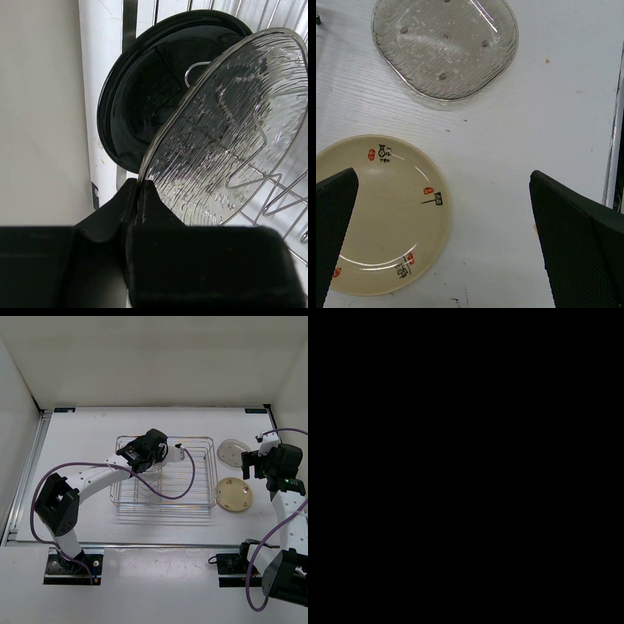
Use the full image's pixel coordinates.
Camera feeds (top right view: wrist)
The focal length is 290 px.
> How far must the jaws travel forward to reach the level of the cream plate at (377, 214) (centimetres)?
About 4.7 centimetres along the axis.
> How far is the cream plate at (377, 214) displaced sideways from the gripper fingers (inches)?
I'd say 2.8 inches to the left.
